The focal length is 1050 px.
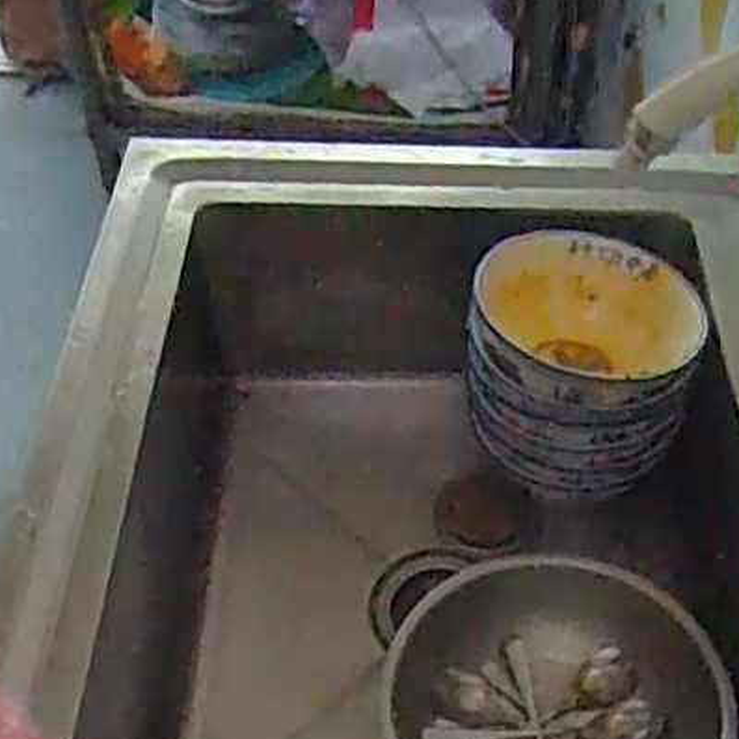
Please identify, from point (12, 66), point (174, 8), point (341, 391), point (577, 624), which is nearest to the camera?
point (577, 624)

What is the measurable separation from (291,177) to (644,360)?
0.333 meters

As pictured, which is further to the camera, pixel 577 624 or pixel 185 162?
pixel 185 162

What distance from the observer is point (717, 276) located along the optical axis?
90.9cm

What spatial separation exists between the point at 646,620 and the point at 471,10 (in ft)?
4.471

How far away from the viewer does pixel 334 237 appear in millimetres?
939

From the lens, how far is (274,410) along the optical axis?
0.980 metres

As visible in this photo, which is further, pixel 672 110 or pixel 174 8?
pixel 174 8

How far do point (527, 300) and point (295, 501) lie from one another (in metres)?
0.279

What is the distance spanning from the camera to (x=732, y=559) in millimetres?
760

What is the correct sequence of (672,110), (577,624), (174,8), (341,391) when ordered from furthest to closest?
(174,8)
(341,391)
(577,624)
(672,110)

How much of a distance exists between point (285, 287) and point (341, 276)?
0.170 feet

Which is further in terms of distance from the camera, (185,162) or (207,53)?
(207,53)

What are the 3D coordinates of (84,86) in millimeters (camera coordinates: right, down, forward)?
(-496, -494, 1952)

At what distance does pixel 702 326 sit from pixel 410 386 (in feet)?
0.978

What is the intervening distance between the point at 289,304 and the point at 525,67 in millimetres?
1076

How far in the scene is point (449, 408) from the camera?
0.973 meters

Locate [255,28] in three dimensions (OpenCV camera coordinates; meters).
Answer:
(-0.197, -0.602, 1.949)

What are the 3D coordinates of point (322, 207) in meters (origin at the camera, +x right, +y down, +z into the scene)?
(-0.038, -0.138, 0.924)

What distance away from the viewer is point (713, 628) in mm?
768

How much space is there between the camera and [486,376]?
0.784 m

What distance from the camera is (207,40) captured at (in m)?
1.967

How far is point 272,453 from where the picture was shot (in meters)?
0.968
